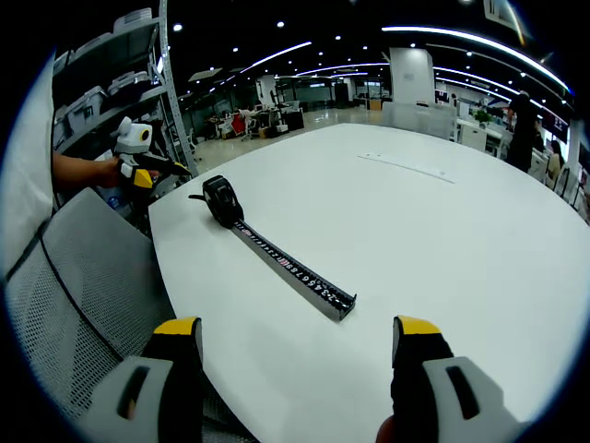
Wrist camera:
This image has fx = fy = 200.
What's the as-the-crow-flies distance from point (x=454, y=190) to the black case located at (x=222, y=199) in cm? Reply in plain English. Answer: Looks like 49.9 centimeters.
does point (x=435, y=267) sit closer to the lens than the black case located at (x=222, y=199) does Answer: yes
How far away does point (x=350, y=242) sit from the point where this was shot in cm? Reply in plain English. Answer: It's 27.1 centimeters away.
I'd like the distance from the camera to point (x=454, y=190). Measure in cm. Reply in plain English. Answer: 34.5 centimeters or so.
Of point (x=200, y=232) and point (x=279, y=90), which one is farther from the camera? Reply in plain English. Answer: Point (x=279, y=90) is further away.
